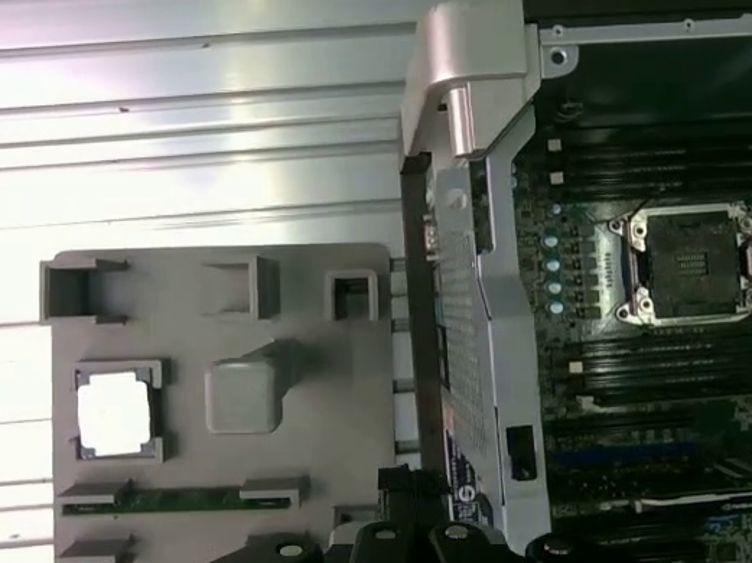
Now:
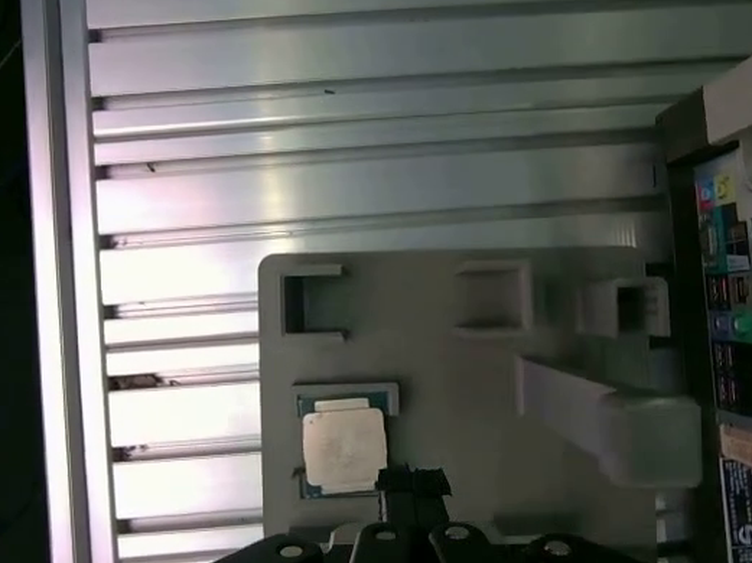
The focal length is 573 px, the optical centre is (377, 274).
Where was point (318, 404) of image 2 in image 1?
[92, 378]
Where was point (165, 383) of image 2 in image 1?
out of view
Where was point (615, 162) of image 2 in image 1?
[368, 170]
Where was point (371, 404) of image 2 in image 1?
[137, 378]
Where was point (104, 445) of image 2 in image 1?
out of view
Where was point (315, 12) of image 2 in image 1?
[110, 42]
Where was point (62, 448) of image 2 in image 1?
out of view
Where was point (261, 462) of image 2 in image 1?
[52, 429]
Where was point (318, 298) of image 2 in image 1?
[100, 287]
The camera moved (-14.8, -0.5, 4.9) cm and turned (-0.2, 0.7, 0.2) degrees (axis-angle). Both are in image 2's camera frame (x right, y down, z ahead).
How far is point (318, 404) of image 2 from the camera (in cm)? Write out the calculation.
In image 1: (92, 378)
Lens distortion: small
Corrected for the turn = (92, 378) rotated by (0.2, -0.7, -0.2) degrees = (84, 378)
Disparity in x = 84 − 318 = -234 px
Pixels from centre = 84 − 377 = -293 px
Depth = (focal length × move right − pixels from centre × move ahead) ÷ disparity = (573 × (-14.8) − (-293) × 4.9) ÷ (-234) = (-8480.4 − (-1435.7)) ÷ (-234) = -7044.7 ÷ (-234) = 30.1 cm
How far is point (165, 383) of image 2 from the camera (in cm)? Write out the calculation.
In image 1: out of view, so can't triangulate
Depth ≈ 32.0 cm
